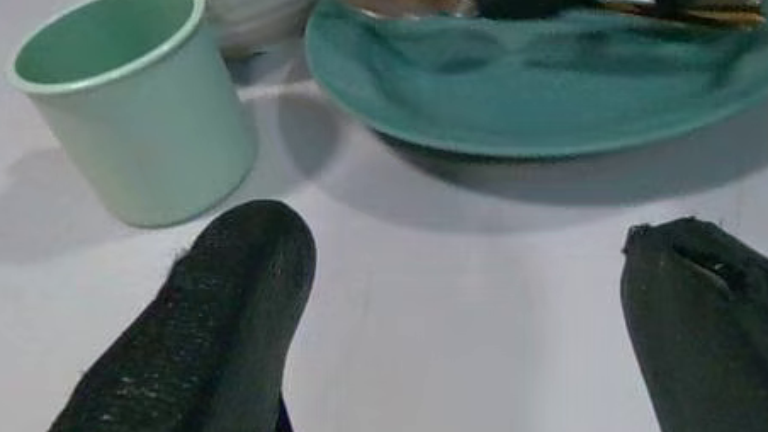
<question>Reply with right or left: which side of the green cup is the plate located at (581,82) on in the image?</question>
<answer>right</answer>
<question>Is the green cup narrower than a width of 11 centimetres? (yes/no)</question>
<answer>Yes</answer>
